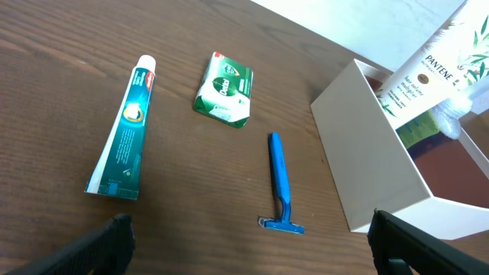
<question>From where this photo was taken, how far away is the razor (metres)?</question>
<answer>0.217 m.</answer>
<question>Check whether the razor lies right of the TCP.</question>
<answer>Yes.</answer>
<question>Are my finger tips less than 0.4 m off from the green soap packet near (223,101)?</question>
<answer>Yes.</answer>
